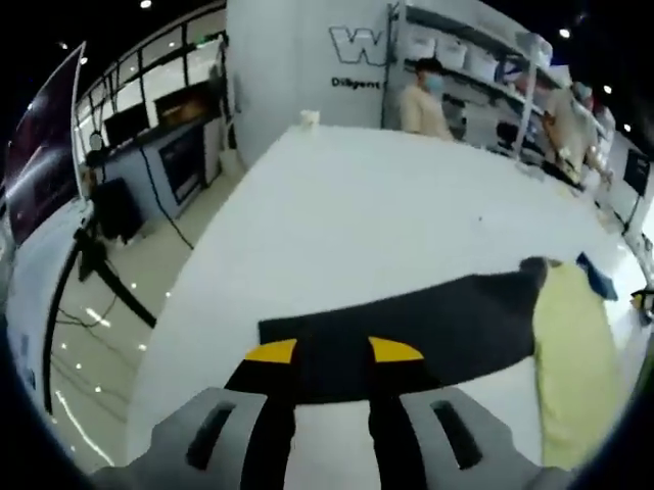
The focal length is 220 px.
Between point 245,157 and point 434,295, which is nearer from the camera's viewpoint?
point 434,295

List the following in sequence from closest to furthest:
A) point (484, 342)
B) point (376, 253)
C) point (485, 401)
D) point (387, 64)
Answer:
point (485, 401), point (484, 342), point (376, 253), point (387, 64)

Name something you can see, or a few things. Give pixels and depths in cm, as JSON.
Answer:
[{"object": "dark grey sleeve", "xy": [409, 329], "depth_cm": 20.2}, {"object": "white table", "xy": [358, 214], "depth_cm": 34.0}]

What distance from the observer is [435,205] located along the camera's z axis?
370 millimetres

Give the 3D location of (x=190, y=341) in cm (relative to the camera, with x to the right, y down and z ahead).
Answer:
(-15.3, 10.4, 18.1)

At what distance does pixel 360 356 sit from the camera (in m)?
0.18

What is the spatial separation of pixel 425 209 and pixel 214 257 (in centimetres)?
35.1

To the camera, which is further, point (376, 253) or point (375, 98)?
point (375, 98)

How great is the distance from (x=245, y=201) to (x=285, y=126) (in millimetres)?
2082

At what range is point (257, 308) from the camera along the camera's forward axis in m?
0.22

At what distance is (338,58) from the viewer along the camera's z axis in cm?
169.0

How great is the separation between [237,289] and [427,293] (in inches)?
8.79

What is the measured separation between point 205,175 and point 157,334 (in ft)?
7.08

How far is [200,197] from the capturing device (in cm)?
187.0

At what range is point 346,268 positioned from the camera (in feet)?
0.86

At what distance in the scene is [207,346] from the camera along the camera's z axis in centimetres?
18.1

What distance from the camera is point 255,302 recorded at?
22.4 centimetres

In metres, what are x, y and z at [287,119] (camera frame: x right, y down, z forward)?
(-0.473, -1.328, 2.002)
